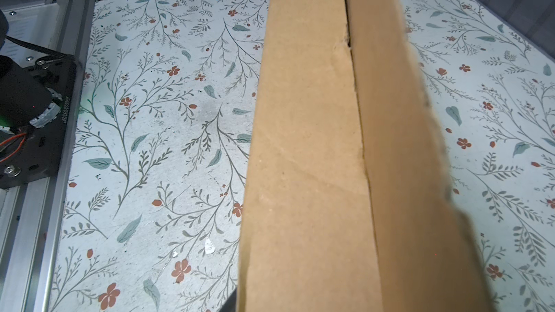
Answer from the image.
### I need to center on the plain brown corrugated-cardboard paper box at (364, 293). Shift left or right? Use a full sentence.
To reach the plain brown corrugated-cardboard paper box at (364, 293), the hand has to go right.

